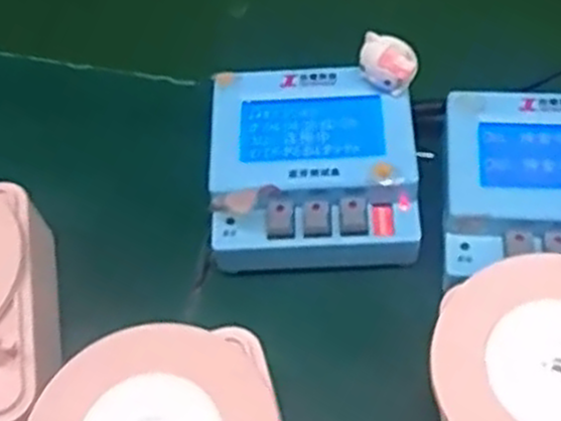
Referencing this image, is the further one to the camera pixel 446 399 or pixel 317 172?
pixel 317 172

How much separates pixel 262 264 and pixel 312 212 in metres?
0.040

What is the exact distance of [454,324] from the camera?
1.091 feet

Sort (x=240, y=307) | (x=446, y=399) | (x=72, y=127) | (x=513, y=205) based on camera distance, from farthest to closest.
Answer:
1. (x=72, y=127)
2. (x=240, y=307)
3. (x=513, y=205)
4. (x=446, y=399)

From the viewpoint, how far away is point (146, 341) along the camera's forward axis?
1.113 feet

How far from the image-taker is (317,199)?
0.386 m

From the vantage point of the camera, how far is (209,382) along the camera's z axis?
1.087ft

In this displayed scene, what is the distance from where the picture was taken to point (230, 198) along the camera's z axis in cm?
37.4

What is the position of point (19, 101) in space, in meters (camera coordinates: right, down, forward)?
(-0.173, -0.073, 0.534)

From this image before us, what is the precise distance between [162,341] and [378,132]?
0.147 meters

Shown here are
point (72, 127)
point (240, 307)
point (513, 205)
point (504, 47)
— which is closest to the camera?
point (513, 205)

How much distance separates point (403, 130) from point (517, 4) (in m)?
0.287

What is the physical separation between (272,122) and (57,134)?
0.209 metres

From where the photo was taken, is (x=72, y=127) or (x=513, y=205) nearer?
(x=513, y=205)

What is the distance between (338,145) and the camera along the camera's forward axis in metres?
0.393

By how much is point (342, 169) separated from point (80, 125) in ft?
0.767

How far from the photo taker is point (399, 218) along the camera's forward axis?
386 millimetres

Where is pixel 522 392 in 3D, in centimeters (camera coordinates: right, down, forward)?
(9.7, 7.3, 31.6)

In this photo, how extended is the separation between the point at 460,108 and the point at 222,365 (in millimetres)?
173

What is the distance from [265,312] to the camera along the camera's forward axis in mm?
404

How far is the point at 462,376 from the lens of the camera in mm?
321

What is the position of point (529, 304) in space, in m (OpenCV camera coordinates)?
(0.105, 0.040, 0.333)

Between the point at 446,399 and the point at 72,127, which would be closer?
the point at 446,399
